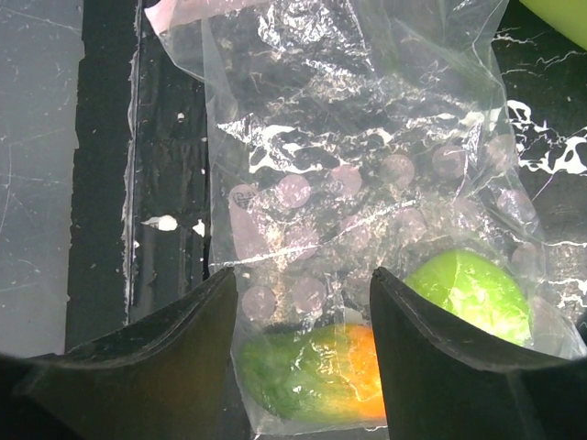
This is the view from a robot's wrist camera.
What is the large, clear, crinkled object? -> It is a see-through plastic bag.
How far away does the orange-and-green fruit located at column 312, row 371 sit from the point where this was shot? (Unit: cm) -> Approx. 24.5 cm.
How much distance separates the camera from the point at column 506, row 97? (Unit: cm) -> Approx. 29.4 cm.
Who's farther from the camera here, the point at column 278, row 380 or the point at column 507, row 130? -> The point at column 507, row 130.
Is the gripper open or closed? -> The gripper is open, with a gap between its two fingers.
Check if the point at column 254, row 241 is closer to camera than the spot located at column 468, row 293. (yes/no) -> No.
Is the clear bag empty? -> No, there is produce inside it.
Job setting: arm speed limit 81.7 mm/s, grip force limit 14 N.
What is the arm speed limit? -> The arm speed limit is 81.7 mm/s.
